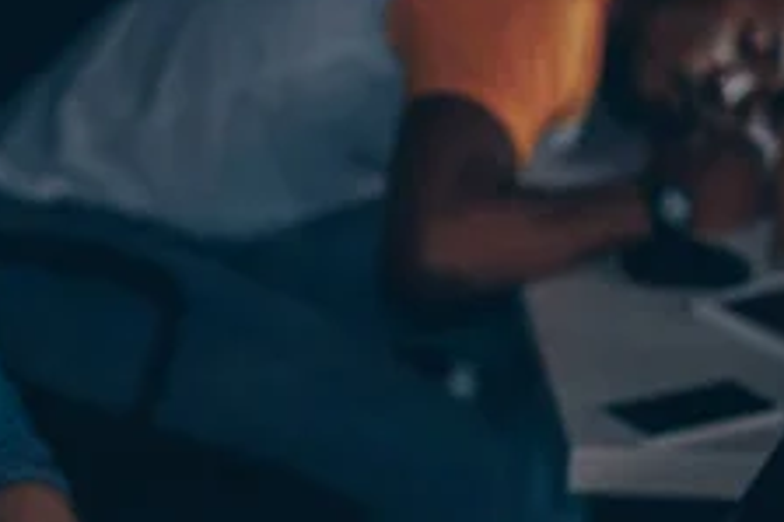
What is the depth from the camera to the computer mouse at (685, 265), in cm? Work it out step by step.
Edges: (618, 258), (751, 264)
True span across the line of sight: about 14.5 cm
Apparent span = sqrt((751 - 618)^2 + (264 - 258)^2) = 133 px
Focal length: about 2160 px
Depth = focal length * true span / apparent span = 2160 * 14.5 / 133 = 235.5 cm
